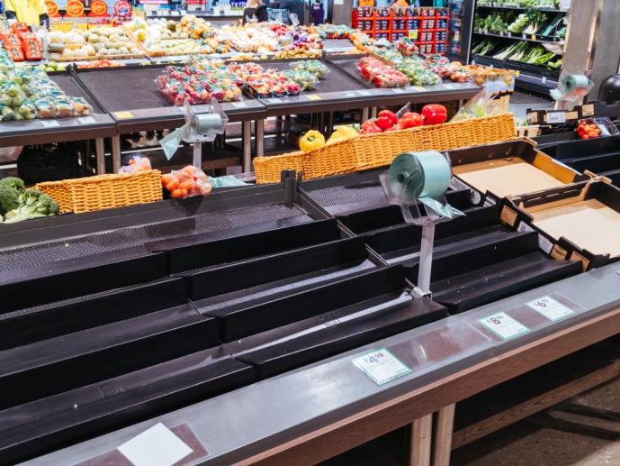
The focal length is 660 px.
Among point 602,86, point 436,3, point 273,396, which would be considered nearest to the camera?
point 273,396

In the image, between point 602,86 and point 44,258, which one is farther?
point 602,86

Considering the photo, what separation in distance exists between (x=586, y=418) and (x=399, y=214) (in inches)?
48.8

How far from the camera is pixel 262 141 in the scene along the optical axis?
5.16 m

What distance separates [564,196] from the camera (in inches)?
113

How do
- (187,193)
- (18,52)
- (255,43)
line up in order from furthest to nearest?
(255,43) → (18,52) → (187,193)

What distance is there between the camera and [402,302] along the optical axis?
2.08 meters

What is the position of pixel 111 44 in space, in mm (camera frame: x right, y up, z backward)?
(-1814, 1716, -5960)

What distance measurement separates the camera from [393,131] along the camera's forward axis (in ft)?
9.83

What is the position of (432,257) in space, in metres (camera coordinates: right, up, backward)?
(0.41, -0.08, -2.25)

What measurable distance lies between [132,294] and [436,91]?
4528 mm

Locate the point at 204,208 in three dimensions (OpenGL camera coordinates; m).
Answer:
(-0.38, 0.09, -2.37)

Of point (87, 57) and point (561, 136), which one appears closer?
point (561, 136)

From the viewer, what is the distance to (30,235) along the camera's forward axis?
2040 millimetres

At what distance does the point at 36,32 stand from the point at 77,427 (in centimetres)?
542

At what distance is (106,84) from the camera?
4868 mm

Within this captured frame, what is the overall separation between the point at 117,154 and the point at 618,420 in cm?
334

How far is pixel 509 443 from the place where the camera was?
272 cm

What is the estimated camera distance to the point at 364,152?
281 centimetres

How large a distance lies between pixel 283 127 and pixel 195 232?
4.42 metres

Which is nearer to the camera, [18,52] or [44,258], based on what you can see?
[44,258]

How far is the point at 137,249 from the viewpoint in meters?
2.06

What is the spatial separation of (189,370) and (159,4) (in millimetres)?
11481
